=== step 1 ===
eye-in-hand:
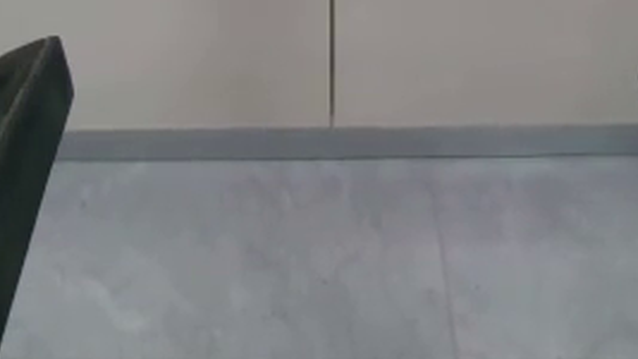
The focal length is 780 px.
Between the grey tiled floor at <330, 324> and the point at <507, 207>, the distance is 0.264 m.
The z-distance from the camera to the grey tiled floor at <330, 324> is 0.821 m.
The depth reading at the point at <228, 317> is 0.825 m.
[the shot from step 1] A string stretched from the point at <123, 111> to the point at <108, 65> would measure 0.069 m.
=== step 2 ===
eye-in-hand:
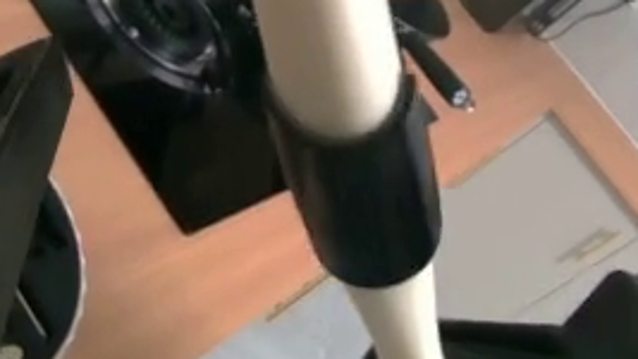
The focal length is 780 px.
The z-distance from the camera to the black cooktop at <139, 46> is 0.780 m.
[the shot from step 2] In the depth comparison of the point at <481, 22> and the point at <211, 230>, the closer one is the point at <211, 230>.
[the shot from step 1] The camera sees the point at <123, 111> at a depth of 0.839 m.
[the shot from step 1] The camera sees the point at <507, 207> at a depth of 0.928 m.
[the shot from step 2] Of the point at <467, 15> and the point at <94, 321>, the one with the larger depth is the point at <467, 15>.
